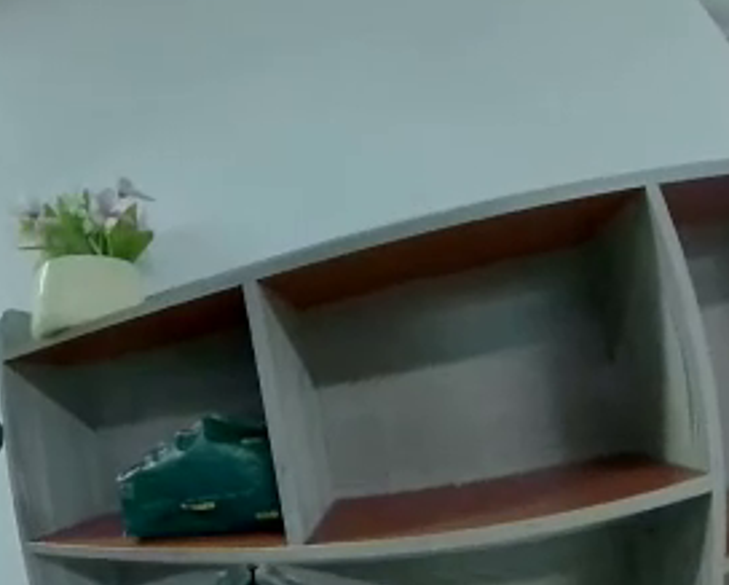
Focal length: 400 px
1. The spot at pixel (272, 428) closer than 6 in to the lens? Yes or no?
No.
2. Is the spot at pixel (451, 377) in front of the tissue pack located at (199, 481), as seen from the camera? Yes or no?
No.
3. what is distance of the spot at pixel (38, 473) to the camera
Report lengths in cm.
Around 31.6 cm.
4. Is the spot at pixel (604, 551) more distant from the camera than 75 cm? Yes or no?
No.
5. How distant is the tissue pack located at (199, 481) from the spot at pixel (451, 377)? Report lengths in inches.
Approximately 10.0 in.
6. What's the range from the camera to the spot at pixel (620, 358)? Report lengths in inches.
Roughly 14.2 in from the viewpoint.
